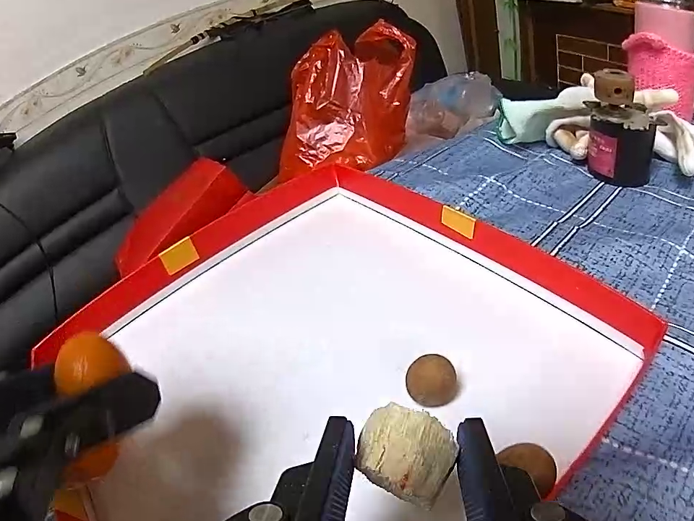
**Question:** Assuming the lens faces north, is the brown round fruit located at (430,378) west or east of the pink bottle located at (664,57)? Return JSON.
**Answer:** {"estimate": "west"}

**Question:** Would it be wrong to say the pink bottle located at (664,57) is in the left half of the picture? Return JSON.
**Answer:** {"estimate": "yes"}

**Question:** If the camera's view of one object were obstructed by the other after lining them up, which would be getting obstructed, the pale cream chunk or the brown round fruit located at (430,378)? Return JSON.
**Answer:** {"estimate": "the brown round fruit"}

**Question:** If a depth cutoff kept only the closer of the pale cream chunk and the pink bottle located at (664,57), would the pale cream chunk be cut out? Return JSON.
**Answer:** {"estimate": "no"}

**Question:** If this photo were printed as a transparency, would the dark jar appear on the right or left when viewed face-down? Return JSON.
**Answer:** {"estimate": "left"}

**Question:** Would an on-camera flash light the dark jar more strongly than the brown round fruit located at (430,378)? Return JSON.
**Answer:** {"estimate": "no"}

